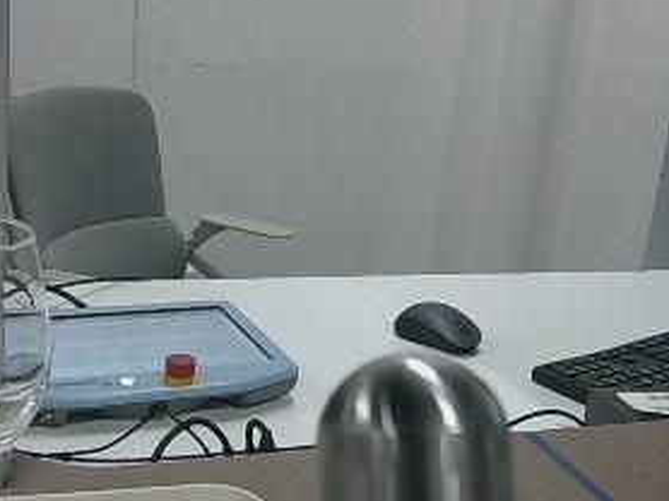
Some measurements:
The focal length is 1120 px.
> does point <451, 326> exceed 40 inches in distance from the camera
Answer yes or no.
Yes
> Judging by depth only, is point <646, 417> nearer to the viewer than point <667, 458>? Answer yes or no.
No
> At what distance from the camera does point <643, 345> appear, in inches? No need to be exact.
52 inches
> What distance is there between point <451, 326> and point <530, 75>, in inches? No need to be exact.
62 inches
